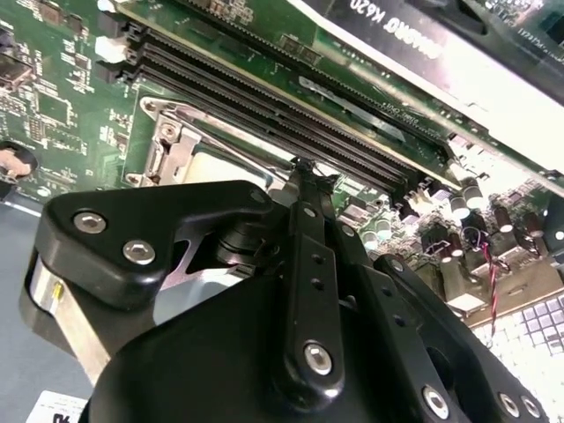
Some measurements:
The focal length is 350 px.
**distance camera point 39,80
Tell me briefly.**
It's roughly 163 mm from the lens.

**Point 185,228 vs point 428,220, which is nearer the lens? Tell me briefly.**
Point 185,228 is nearer the lens.

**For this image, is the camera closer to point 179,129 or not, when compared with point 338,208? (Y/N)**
Y

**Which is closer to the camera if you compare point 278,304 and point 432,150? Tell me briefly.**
That's point 278,304.

